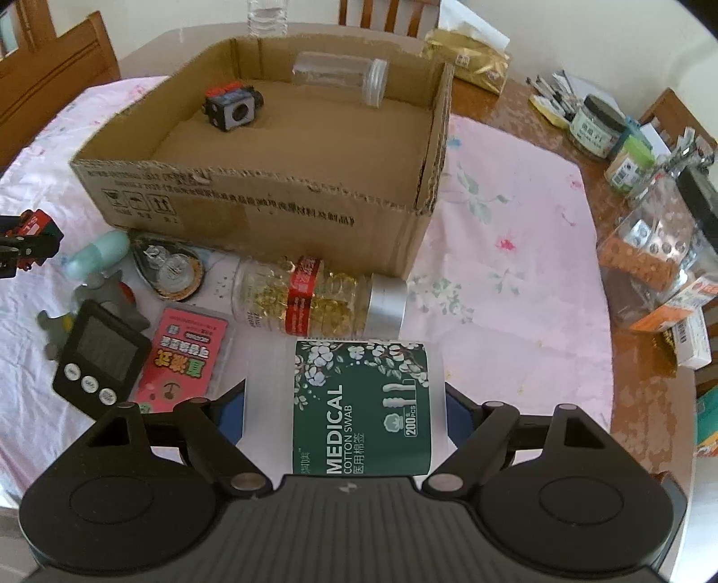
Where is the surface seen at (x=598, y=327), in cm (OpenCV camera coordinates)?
(20.6, 1.6, 22.1)

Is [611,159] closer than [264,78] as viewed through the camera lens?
No

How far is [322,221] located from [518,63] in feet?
4.21

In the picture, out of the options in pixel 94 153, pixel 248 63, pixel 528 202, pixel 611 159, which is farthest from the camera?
pixel 611 159

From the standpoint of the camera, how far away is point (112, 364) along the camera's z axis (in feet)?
0.51

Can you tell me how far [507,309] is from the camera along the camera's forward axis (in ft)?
0.72

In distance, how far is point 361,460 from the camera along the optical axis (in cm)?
10.7

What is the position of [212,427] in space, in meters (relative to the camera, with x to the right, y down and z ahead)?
(-0.035, 0.030, 0.077)

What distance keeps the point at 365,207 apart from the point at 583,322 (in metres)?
0.20

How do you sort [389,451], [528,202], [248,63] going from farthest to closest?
[248,63] → [528,202] → [389,451]

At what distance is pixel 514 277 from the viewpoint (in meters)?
0.23

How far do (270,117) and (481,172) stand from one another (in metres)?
0.21

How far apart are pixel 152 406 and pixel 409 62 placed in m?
0.37

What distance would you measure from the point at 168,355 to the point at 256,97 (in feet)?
0.76

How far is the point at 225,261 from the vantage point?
217mm

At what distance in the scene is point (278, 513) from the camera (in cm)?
4.7

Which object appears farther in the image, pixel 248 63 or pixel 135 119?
pixel 248 63

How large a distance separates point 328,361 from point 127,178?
6.75 inches

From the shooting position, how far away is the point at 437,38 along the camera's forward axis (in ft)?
1.16

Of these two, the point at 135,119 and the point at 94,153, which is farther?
the point at 135,119

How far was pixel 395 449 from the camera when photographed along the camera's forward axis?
4.29 inches

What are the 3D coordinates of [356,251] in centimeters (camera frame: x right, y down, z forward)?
(0.3, -3.1, 18.1)

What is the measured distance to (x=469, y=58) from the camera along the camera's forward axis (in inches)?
13.77
